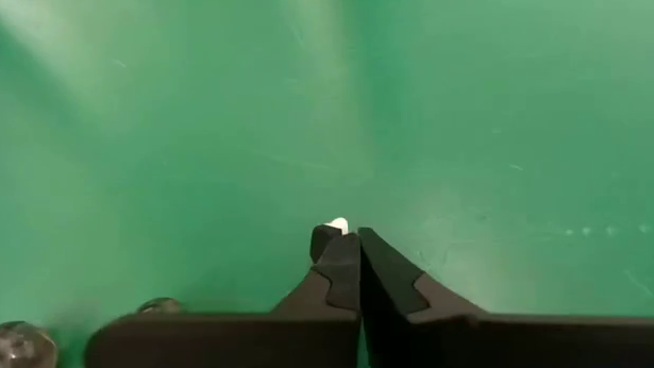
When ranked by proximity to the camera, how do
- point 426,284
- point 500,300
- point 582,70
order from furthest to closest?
point 582,70, point 500,300, point 426,284

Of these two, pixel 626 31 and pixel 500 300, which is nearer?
pixel 500 300

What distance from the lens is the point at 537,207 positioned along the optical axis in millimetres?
122

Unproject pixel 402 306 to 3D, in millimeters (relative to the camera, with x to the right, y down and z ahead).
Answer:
(14, 22, 62)

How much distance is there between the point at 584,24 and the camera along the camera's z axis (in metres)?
0.15

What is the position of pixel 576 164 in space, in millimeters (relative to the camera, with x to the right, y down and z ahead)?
(93, -7, 127)

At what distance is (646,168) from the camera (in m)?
0.12

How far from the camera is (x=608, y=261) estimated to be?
0.369 feet

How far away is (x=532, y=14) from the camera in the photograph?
158mm

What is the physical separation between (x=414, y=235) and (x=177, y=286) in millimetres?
88

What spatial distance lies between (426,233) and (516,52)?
9.3 centimetres

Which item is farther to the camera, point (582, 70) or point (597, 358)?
point (582, 70)

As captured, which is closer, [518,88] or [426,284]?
[426,284]

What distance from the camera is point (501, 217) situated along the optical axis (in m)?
0.12

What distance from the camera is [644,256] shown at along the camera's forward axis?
0.11m

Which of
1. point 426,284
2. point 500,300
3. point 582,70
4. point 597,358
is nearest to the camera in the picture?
point 597,358

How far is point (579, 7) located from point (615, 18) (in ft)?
0.05

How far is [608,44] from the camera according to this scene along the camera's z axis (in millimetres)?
146

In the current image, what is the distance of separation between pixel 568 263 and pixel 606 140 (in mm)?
52

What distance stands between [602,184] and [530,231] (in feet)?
0.11

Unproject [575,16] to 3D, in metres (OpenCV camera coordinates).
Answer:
(0.113, -0.076, 0.154)

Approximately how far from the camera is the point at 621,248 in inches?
4.48

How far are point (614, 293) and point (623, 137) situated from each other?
2.37 inches
